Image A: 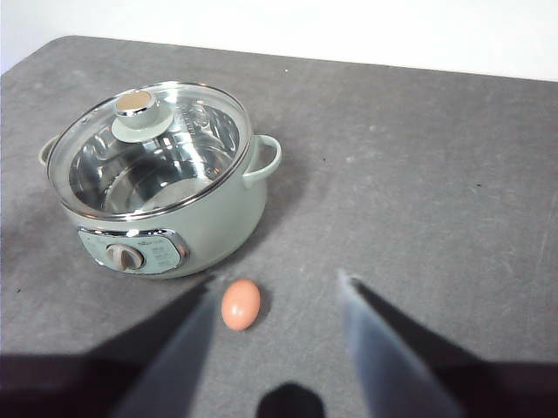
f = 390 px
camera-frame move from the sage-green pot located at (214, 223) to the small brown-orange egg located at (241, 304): 3.1 cm to the right, 8.8 cm down and 0.4 cm back
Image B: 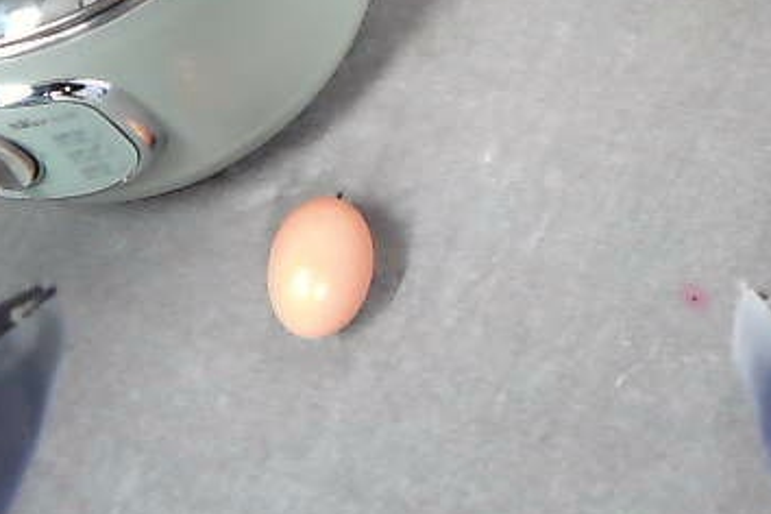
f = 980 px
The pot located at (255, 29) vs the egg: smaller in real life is the egg.
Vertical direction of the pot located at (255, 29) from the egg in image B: up
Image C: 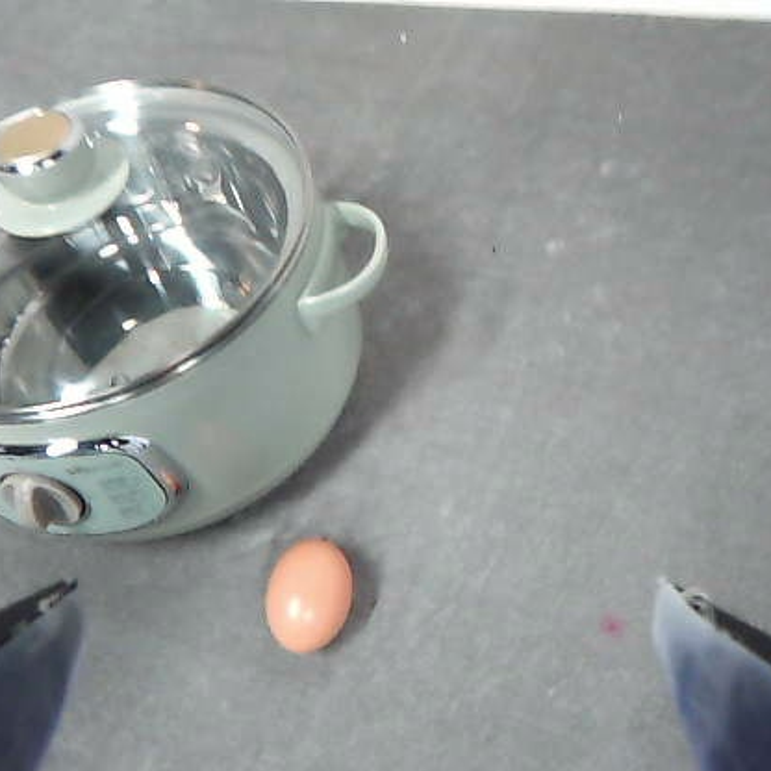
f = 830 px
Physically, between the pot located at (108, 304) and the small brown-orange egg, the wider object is the pot.
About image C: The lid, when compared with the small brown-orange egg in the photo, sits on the left.
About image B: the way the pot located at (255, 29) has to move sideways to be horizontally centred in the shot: right.
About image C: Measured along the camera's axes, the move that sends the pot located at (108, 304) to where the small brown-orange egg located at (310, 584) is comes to 13.7 cm to the right, 15.5 cm down and 11.5 cm back.
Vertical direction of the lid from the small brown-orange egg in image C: up
